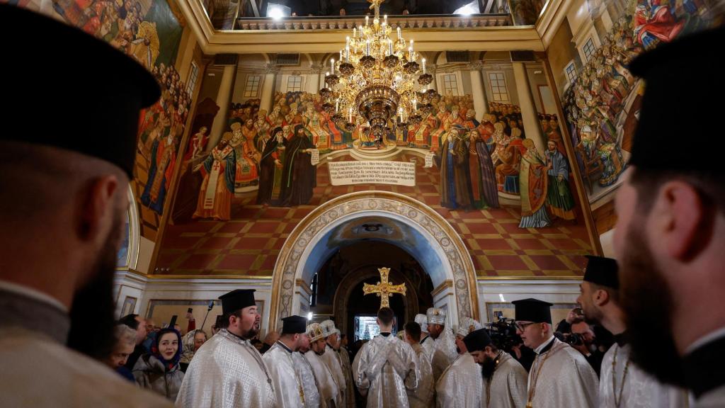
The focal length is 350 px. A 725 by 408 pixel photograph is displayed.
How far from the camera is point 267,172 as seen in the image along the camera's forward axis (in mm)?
8695

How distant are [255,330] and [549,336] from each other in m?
2.73

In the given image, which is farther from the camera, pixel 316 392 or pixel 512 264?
pixel 512 264

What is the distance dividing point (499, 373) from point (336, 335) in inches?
156

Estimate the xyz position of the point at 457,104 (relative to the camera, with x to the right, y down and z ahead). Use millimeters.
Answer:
(2577, -2692, 9422)

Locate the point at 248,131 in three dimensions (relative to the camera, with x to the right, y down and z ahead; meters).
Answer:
(-2.98, -1.89, 9.06)

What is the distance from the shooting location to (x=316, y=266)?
936 centimetres

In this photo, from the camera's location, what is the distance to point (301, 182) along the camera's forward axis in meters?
8.70

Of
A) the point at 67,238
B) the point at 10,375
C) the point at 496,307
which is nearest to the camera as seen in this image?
the point at 10,375

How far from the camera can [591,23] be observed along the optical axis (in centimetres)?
802

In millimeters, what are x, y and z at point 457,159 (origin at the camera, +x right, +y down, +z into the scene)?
(2395, -1113, 8758)

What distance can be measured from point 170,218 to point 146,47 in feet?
12.3

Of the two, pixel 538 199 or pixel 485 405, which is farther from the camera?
pixel 538 199

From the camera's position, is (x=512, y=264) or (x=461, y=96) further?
(x=461, y=96)

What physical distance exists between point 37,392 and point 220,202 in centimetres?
846

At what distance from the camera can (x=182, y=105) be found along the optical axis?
344 inches

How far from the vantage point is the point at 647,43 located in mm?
6445

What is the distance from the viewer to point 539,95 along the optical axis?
30.9ft

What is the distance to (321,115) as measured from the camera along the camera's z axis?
9.46m

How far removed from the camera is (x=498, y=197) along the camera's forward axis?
8.39m

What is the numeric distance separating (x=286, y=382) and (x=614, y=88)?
27.0ft

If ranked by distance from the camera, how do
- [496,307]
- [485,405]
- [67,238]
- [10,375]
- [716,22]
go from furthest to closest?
[496,307] > [716,22] > [485,405] > [67,238] > [10,375]

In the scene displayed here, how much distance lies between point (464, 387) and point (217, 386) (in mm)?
3138
